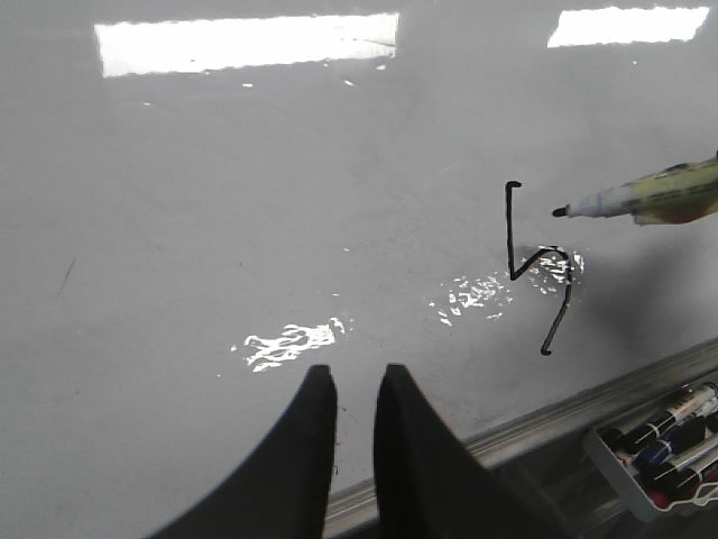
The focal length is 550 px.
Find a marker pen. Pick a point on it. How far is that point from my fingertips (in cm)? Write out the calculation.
Where the fingertips would meet: at (357, 404), depth ≈ 11.6 cm
Marker pen: at (679, 193), depth ≈ 27.8 cm
Ahead = object depth - fingertip depth = 27.8 - 11.6 = 16.2 cm
Right of the fingertips ≈ 15.9 cm
Down from the fingertips ≈ -6.0 cm
Straight-line distance = √(ahead² + right² + down²) = √(16.2² + 15.9² + (-6.0)²) = 23.5 cm
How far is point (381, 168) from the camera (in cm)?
30.1
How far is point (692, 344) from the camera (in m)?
0.390
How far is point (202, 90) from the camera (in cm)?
26.4
